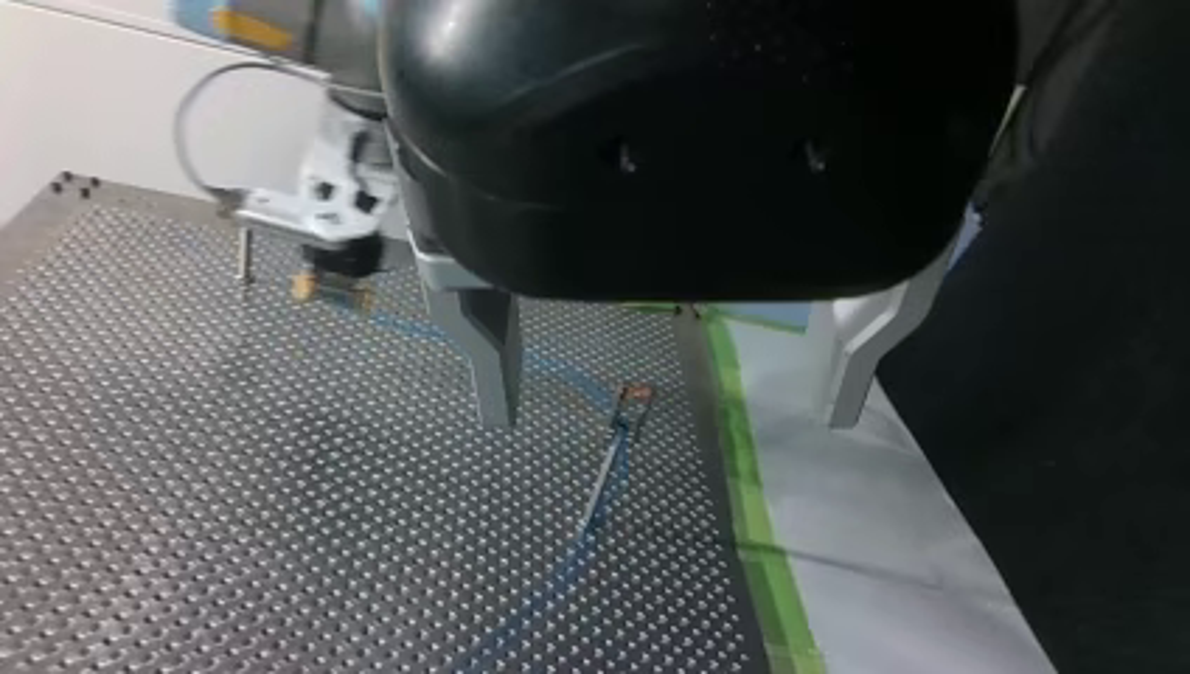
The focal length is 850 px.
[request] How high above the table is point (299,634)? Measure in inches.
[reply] Around 0.0 inches
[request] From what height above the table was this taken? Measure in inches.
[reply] Around 22.5 inches
